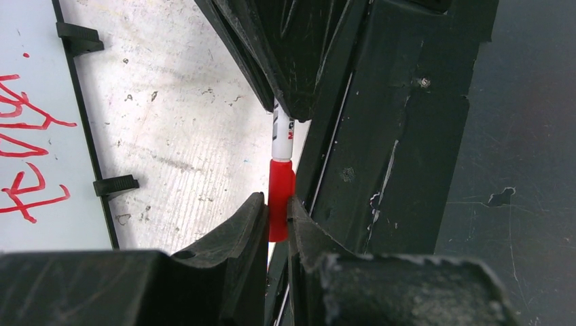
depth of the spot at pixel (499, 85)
32.3 centimeters from the camera.
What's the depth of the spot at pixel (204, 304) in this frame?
About 4.9 centimeters from the camera.
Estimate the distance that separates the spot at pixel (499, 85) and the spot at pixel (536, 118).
Best guess: 5.6 centimeters.
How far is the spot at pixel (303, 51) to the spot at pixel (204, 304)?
roughly 10.0 centimeters
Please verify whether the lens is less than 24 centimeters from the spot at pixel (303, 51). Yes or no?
yes
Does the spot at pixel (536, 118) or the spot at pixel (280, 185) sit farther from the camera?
The farther one is the spot at pixel (536, 118).
